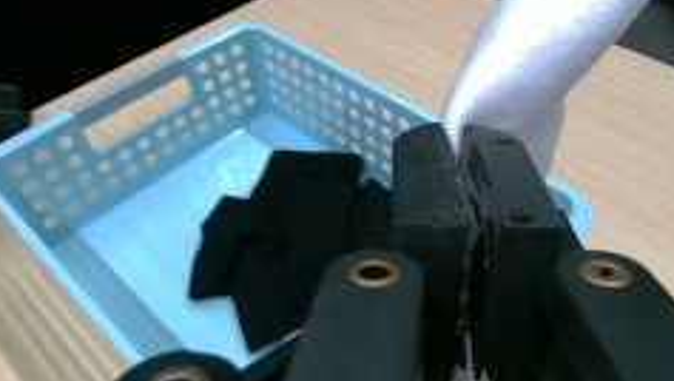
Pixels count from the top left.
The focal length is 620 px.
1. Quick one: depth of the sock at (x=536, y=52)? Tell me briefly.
Estimated at 11.3cm.
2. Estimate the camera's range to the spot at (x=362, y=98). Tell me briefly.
Estimated at 40.5cm.
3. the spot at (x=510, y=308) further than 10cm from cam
No
